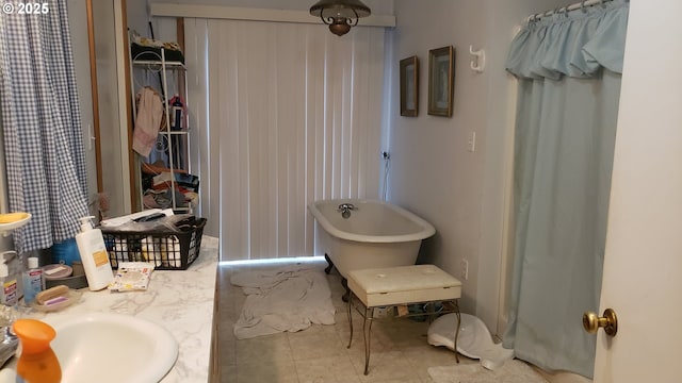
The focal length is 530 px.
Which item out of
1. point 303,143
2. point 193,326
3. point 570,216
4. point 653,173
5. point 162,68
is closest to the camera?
point 653,173

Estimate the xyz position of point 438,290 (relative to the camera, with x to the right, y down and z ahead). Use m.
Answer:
(0.54, 0.55, 2.90)

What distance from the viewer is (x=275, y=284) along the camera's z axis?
4.19 meters

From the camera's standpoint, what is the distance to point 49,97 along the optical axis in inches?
67.6

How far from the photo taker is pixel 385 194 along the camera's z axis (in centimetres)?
498

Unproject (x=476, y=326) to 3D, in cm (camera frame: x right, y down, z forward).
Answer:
(81, 80, 314)

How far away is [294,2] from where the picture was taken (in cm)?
454

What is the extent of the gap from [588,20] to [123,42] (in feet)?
8.08

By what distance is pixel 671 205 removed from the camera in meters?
1.08

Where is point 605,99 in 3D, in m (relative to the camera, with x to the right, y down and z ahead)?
(1.16, -0.40, 2.31)

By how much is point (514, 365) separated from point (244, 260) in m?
2.64

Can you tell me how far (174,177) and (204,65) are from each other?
40.4 inches

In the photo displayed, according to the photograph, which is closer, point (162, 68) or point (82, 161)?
point (82, 161)

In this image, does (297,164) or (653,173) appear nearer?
(653,173)

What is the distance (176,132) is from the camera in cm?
395

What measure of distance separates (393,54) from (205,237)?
2.92 metres

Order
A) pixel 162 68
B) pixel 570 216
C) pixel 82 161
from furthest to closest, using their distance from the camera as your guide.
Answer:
1. pixel 162 68
2. pixel 570 216
3. pixel 82 161

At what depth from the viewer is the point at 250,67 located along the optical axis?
14.7ft

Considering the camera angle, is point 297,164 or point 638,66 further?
point 297,164

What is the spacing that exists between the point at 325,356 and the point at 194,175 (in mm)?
2137

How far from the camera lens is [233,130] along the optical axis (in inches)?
179

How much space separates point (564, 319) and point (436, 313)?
67cm

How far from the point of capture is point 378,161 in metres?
4.90
